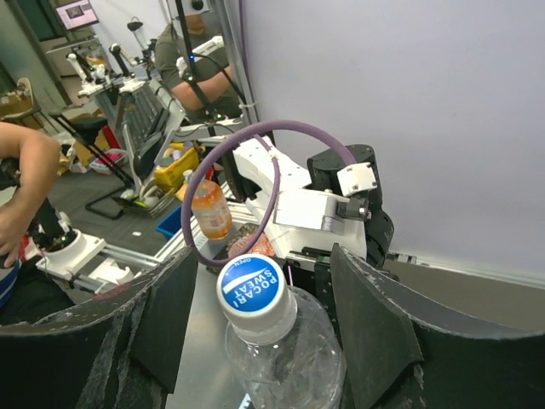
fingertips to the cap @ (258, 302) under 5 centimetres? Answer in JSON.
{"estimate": true}
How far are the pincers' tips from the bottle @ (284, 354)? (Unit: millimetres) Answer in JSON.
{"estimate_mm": 53}
